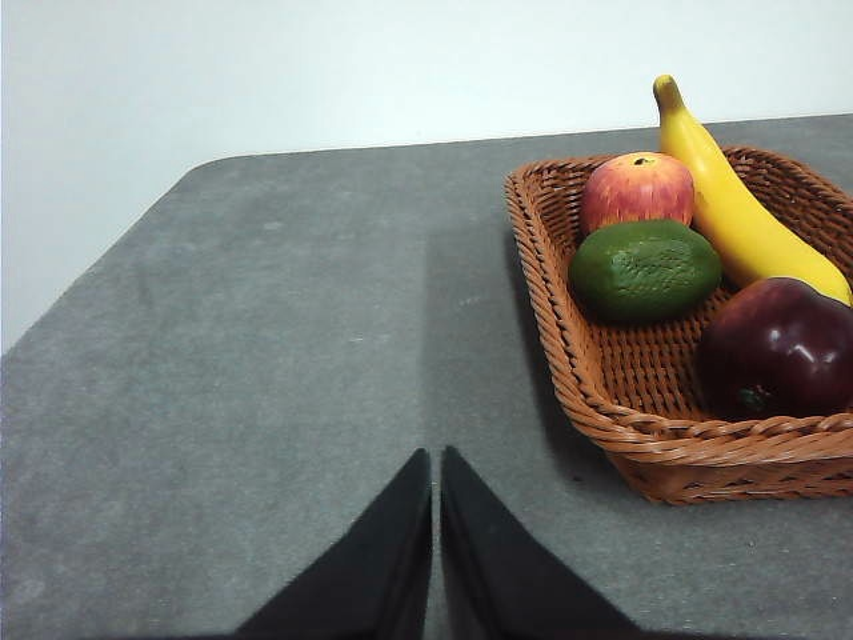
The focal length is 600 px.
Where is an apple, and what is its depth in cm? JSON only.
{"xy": [641, 186], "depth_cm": 36.3}
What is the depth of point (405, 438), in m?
0.298
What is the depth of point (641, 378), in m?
0.309
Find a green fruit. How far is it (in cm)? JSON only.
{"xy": [647, 270], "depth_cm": 31.6}
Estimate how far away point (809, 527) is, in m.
0.242
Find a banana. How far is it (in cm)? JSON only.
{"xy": [756, 247], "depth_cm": 34.2}
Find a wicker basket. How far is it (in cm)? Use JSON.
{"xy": [623, 380], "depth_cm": 30.7}
